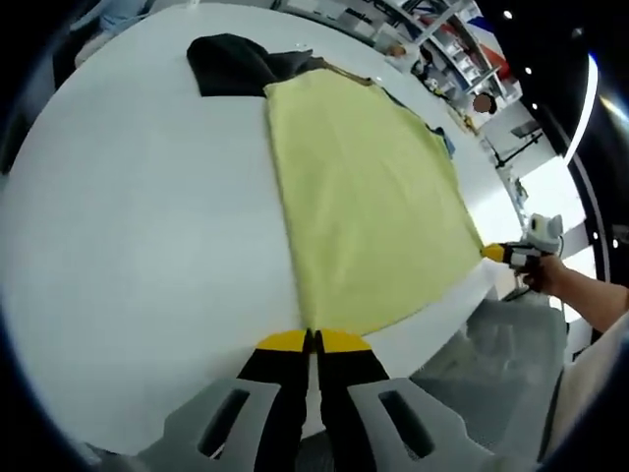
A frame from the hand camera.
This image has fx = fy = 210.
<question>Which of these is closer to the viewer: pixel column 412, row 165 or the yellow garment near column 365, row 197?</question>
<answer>The yellow garment near column 365, row 197 is nearer the lens.</answer>
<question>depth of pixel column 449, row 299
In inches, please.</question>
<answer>Around 8.3 inches.</answer>
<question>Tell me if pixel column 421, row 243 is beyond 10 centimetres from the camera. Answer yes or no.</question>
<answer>yes</answer>
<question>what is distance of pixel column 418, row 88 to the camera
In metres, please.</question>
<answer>I'd estimate 0.725 metres.</answer>
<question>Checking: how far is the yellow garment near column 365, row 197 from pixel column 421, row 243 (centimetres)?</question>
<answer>I get 8.5 centimetres.</answer>
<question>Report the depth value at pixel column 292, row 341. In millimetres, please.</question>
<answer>I'd estimate 91 millimetres.</answer>
